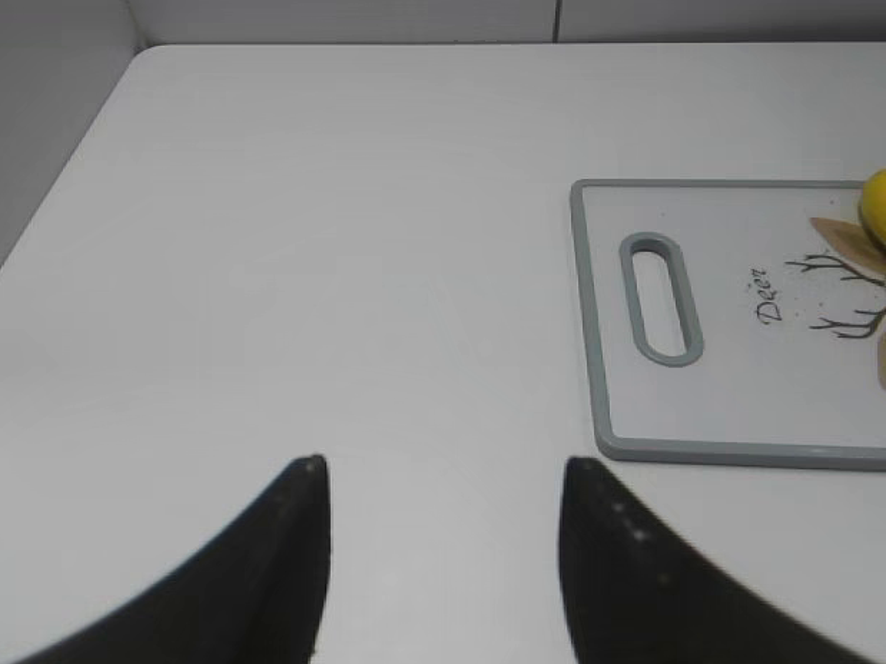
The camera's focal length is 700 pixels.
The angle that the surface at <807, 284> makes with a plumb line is 90°.
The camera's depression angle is 51°.
